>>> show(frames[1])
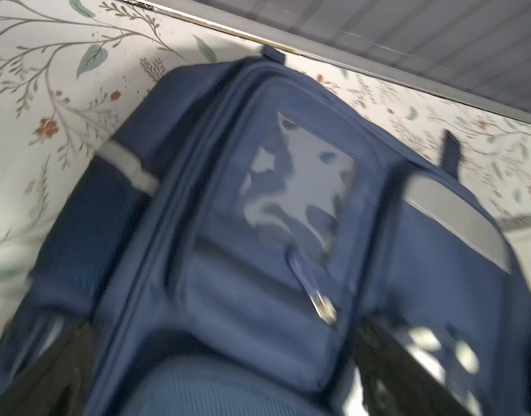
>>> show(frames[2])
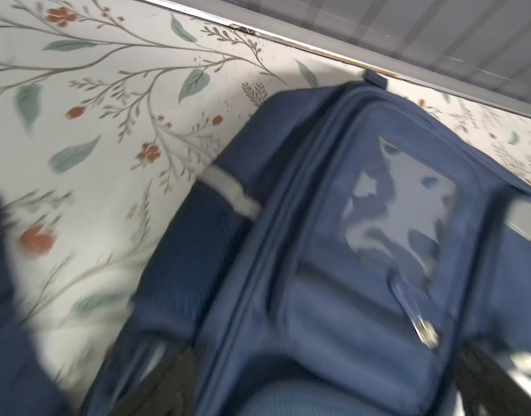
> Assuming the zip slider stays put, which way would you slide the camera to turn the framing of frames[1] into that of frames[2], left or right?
Left
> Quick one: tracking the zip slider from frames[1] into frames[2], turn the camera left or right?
Right
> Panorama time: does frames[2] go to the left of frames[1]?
Yes
